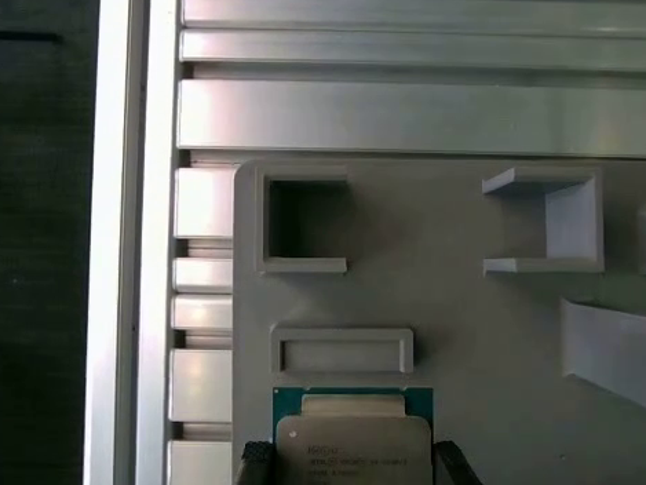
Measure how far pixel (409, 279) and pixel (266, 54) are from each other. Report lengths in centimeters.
11.8cm

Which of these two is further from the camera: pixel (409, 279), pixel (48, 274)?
Pixel (48, 274)

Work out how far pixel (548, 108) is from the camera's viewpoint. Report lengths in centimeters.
23.9cm

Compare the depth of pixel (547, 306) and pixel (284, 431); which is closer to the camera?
Pixel (284, 431)

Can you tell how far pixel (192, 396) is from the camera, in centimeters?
24.0cm

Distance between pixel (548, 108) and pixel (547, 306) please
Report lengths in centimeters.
8.8cm

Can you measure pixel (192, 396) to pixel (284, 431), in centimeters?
11.0cm

